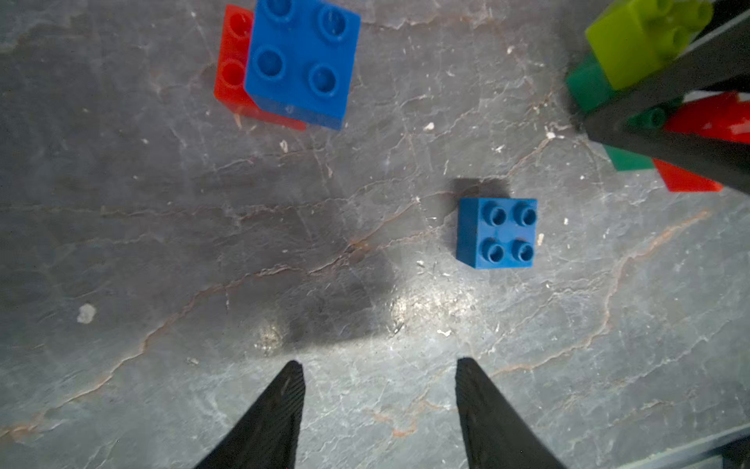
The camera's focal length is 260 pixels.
Given the wrist camera frame, should the end effector be moved up or down to point directly at the blue brick at pixel (x=497, y=233)?
(A) down (B) up
B

From the fingertips, how far forward (along the gripper axis) is the blue brick at pixel (x=497, y=233)? Report lengths in inches. Roughly is fine.
2 in

Quick one: lateral offset from the jaws to the blue brick at pixel (x=497, y=233)?
(A) right 2 in (B) left 2 in
A

